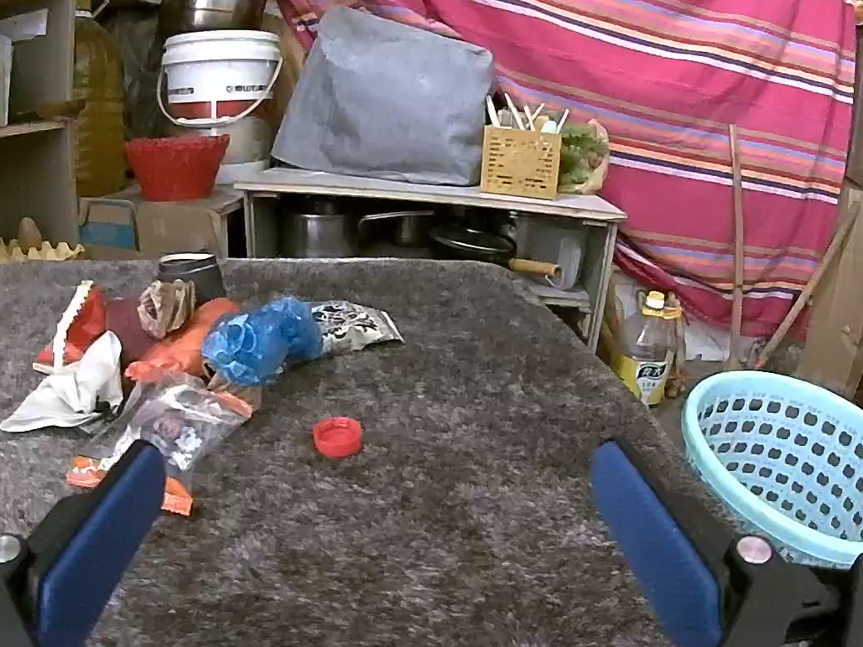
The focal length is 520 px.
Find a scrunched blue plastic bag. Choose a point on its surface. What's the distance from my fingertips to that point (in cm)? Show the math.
Where the fingertips would meet: at (380, 431), depth ≈ 12.9 cm
Scrunched blue plastic bag: at (250, 345), depth ≈ 31.7 cm
Forward = object depth - fingertip depth = 31.7 - 12.9 = 18.8 cm
Right of the fingertips ≈ -8.0 cm
Down from the fingertips ≈ -0.1 cm
Straight-line distance = sqrt(forward^2 + right^2 + down^2) = sqrt(18.8^2 + (-8.0)^2 + (-0.1)^2) = 20.4 cm
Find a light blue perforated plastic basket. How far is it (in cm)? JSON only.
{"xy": [804, 466], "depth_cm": 36.5}
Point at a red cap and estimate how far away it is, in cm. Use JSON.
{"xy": [334, 436], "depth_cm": 32.4}
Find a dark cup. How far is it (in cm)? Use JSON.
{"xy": [175, 266], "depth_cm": 44.9}
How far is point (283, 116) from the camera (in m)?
1.260
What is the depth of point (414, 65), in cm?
98.5
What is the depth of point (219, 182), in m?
1.132
